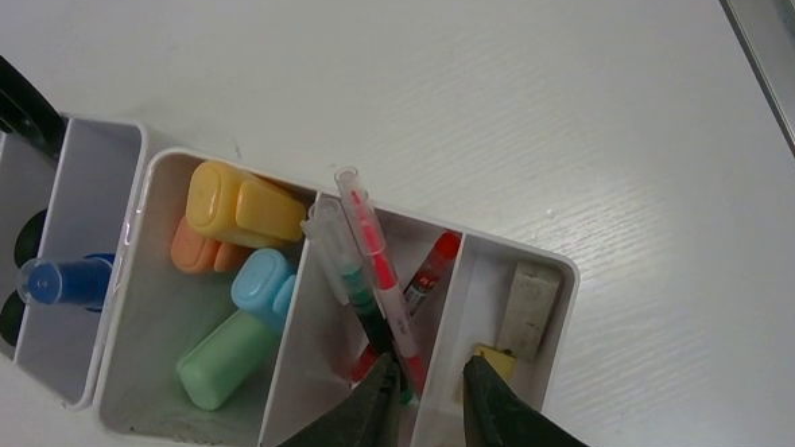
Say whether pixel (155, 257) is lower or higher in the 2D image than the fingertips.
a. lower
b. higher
b.

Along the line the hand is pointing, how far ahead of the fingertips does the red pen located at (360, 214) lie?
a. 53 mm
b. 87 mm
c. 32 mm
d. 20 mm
a.

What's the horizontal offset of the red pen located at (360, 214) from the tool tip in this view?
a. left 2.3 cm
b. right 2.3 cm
a.

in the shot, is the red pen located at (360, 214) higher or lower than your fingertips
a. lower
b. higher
b.

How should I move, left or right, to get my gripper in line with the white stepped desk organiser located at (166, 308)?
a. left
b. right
a.

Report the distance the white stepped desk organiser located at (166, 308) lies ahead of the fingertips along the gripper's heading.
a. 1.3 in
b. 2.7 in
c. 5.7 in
a.

